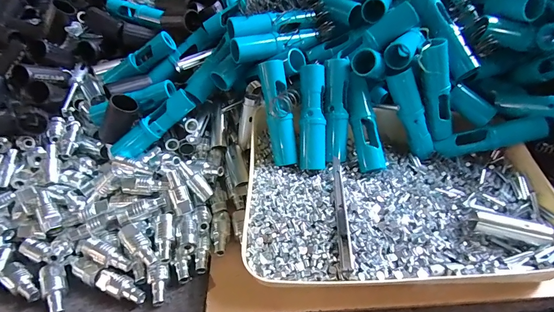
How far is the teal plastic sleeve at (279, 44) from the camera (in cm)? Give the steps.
Edge pixels: (230, 51), (316, 40)
Physical size ≈ 11.0 cm
Apparent size = √((316 - 230)² + (51 - 40)²) = 87 px
Focal length ≈ 320 px
Depth = focal length · physical size / apparent size = 320 · 11.0 / 87 = 40.5 cm
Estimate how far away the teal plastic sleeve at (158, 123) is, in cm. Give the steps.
Edge pixels: (113, 156), (186, 92)
Physical size ≈ 12.4 cm
Apparent size = √((186 - 113)² + (156 - 92)²) = 97 px
Depth = focal length · physical size / apparent size = 320 · 12.4 / 97 = 40.9 cm
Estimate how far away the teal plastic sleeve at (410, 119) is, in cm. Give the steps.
Edge pixels: (398, 74), (426, 158)
Physical size ≈ 10.8 cm
Apparent size = √((426 - 398)² + (158 - 74)²) = 89 px
Depth = focal length · physical size / apparent size = 320 · 10.8 / 89 = 38.8 cm
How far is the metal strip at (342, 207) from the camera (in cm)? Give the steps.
Edge pixels: (336, 158), (347, 272)
Physical size ≈ 11.8 cm
Apparent size = √((347 - 336)² + (272 - 158)²) = 115 px
Depth = focal length · physical size / apparent size = 320 · 11.8 / 115 = 32.8 cm
